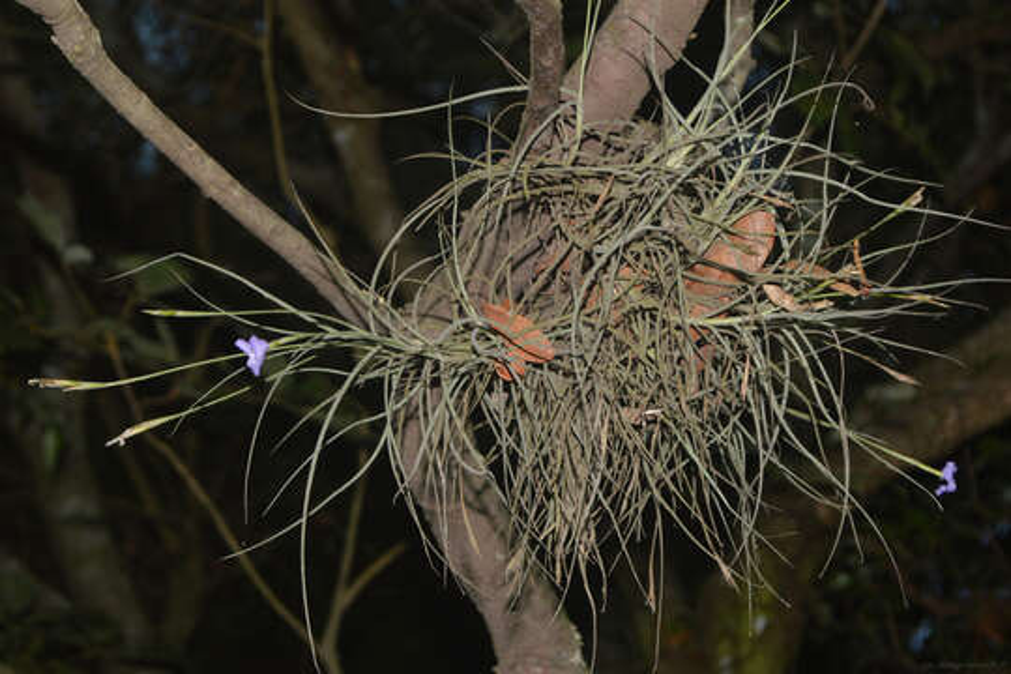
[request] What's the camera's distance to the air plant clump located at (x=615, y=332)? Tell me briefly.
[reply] 702 millimetres, roughly.
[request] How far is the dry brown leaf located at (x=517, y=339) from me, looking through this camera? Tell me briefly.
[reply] Roughly 684 millimetres.
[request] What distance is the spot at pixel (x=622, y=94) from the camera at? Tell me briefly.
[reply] Approximately 730 millimetres.
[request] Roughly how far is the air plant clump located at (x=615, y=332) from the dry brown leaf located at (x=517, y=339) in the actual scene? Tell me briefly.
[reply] roughly 51 millimetres
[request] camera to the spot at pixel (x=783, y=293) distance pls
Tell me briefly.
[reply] Approximately 700 millimetres.
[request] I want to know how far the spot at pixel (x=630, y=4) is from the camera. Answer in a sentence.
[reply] I'd say 738 millimetres.
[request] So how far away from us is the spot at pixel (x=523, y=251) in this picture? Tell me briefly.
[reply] Approximately 726 millimetres.
